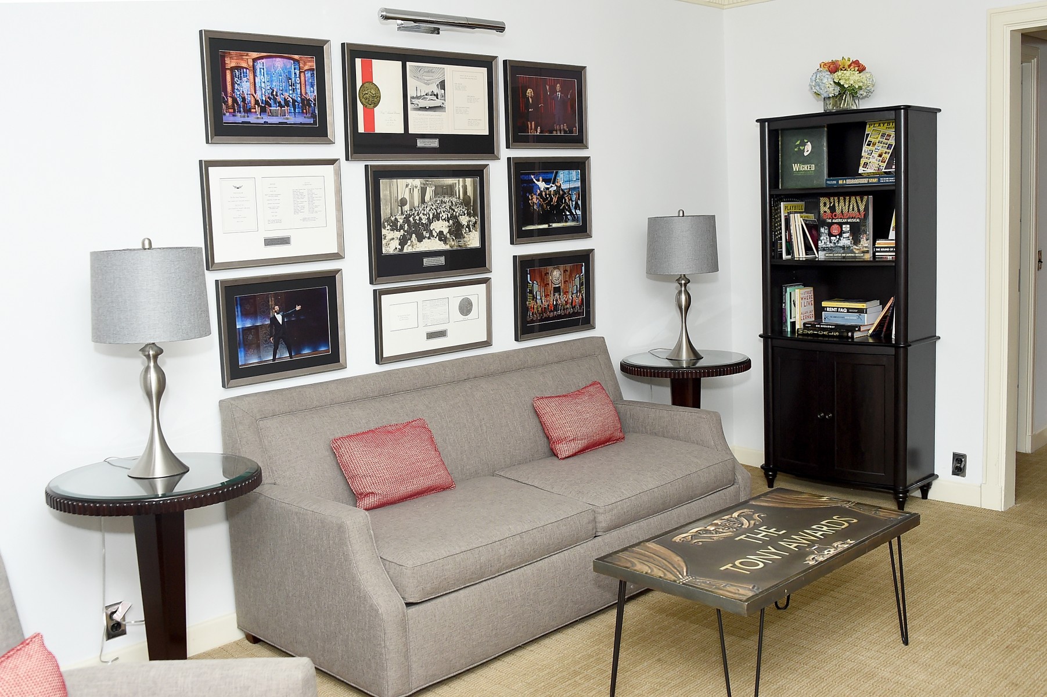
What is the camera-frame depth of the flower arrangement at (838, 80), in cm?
466.4
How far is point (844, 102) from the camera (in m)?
4.691
